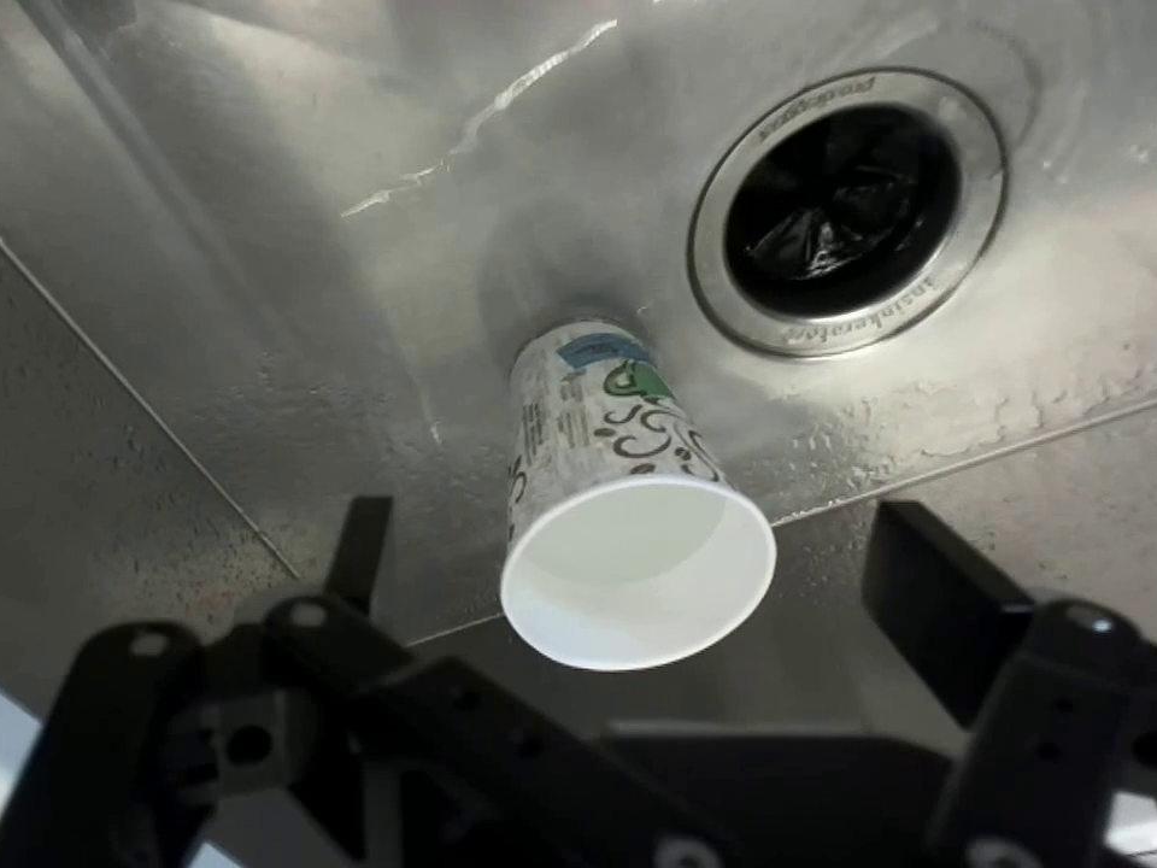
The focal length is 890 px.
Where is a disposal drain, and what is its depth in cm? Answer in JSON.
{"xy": [843, 217], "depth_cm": 33.9}
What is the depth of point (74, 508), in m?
0.305
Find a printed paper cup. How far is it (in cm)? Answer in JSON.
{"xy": [632, 511], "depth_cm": 27.9}
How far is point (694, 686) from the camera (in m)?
0.450
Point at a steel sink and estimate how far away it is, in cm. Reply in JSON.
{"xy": [263, 398], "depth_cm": 36.4}
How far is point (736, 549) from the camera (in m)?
0.285
